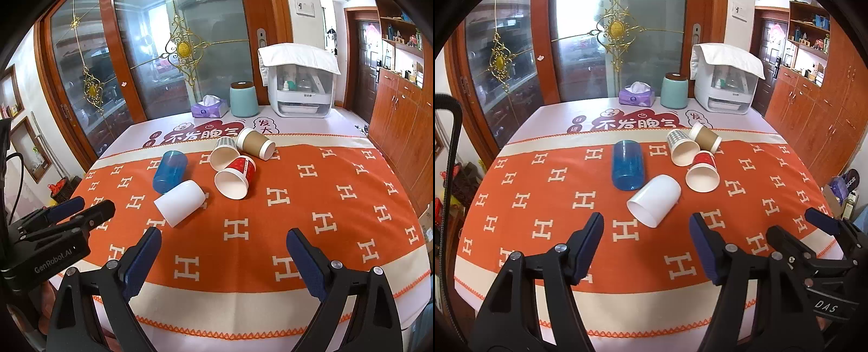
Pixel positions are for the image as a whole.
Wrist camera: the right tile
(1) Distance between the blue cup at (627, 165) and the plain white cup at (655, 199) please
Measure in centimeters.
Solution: roughly 10 centimeters
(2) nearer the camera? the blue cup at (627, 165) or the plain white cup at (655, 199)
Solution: the plain white cup
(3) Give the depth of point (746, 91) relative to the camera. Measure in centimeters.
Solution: roughly 58 centimeters
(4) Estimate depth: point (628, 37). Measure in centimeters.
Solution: roughly 57 centimeters
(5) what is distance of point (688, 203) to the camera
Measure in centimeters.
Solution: roughly 35 centimeters
